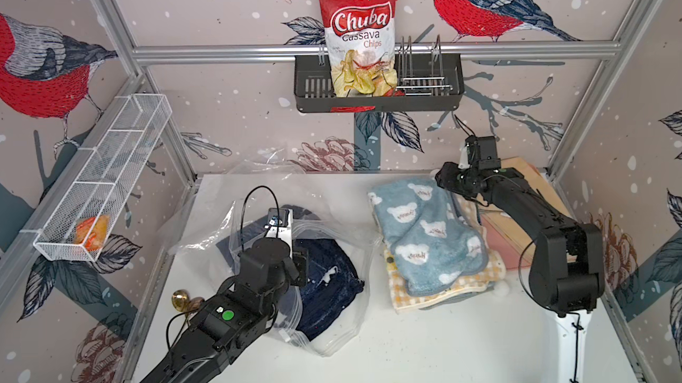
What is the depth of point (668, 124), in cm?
82.5
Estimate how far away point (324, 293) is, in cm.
93.9
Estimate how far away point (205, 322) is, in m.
0.520
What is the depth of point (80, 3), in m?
0.800
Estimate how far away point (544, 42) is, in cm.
95.3
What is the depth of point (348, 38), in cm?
84.0
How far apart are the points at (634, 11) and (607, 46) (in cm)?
8.6
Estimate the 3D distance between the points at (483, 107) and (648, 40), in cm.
39.7
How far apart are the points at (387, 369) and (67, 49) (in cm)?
94.9
